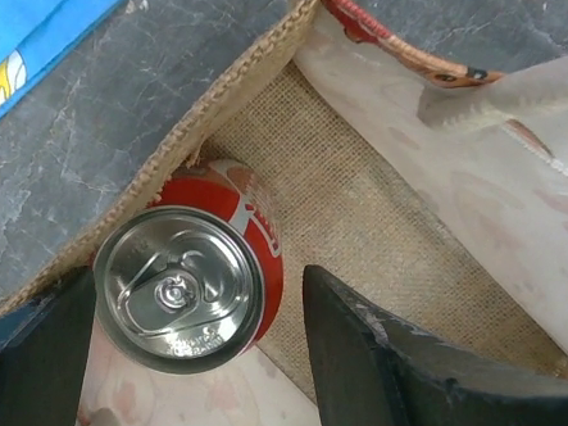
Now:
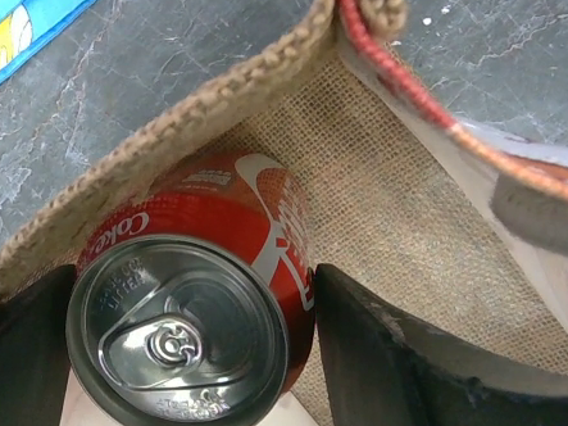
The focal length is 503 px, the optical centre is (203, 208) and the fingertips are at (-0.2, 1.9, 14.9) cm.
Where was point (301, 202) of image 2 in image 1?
[268, 194]
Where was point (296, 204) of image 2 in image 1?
[262, 192]
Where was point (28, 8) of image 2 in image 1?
[22, 52]
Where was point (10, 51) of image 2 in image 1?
[8, 90]
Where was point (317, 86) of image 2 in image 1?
[273, 98]
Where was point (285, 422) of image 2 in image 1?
[274, 388]
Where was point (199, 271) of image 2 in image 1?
[191, 233]
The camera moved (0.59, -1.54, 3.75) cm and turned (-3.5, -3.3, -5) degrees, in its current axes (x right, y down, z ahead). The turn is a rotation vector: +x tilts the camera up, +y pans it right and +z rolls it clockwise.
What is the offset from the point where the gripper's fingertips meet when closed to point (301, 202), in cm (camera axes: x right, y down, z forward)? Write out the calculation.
Match in image 1: (268, 194)
Lens distortion: small
Corrected for the turn = (268, 194) rotated by (3.5, 3.3, 5) degrees = (300, 170)
Parallax in y = 170 - 202 = -32 px
Pixels from centre = 170 - 208 = -38 px
Depth = (focal length × move down - pixels from centre × move ahead) / parallax = (503 × (-1.54) - (-38) × 3.75) / (-32) = (-774.62 - (-142.5)) / (-32) = -632.12 / (-32) = 19.8 cm
Right of the camera = (x - centre x) × depth / focal length = (301 - 203) × 19.8 / 503 = 3.9 cm
Down from the camera = (y - centre y) × depth / focal length = (202 - 208) × 19.8 / 503 = -0.2 cm
Offset = (right, down, depth) - fingertips = (3.9, -0.2, 19.8) - (-0.2, 1.9, 14.9) = (4.1, -2.1, 4.9) cm
Would the fingertips close on that exact spot? no
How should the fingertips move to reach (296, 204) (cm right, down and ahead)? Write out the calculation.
Match in image 1: (262, 192)
Lens distortion: small
Corrected for the turn = (262, 192) rotated by (3.5, 3.3, 5) degrees = (294, 167)
Parallax in y = 167 - 204 = -37 px
Pixels from centre = 167 - 208 = -41 px
Depth = (focal length × move down - pixels from centre × move ahead) / parallax = (503 × (-1.54) - (-41) × 3.75) / (-37) = (-774.62 - (-153.75)) / (-37) = -620.87 / (-37) = 16.8 cm
Right of the camera = (x - centre x) × depth / focal length = (296 - 203) × 16.8 / 503 = 3.1 cm
Down from the camera = (y - centre y) × depth / focal length = (204 - 208) × 16.8 / 503 = -0.1 cm
Offset = (right, down, depth) - fingertips = (3.1, -0.1, 16.8) - (-0.2, 1.9, 14.9) = (3.3, -2.0, 1.9) cm
Would the fingertips close on that exact spot? no
